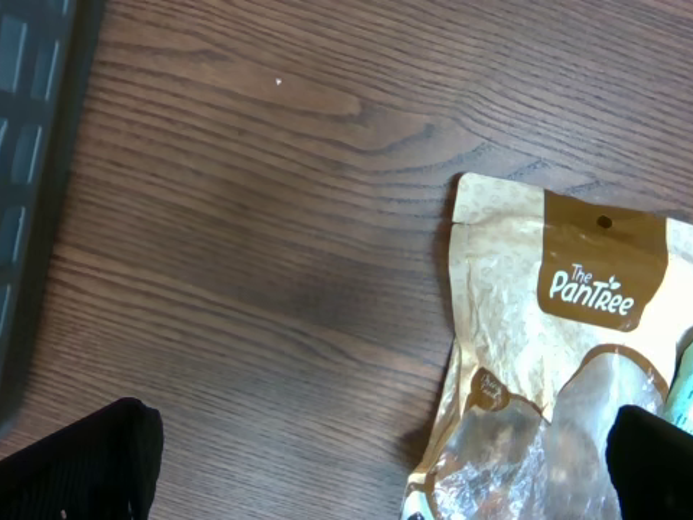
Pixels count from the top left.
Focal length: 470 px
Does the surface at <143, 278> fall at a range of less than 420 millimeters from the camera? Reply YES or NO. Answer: YES
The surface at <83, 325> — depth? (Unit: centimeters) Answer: It's roughly 27.3 centimeters from the lens.
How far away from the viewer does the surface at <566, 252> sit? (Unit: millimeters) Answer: Somewhere near 217 millimeters.
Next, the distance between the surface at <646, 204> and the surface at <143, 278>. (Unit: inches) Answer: About 10.9 inches.
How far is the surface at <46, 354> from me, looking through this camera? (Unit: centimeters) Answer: It's 27.8 centimeters away.
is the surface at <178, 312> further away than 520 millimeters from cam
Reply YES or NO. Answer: NO
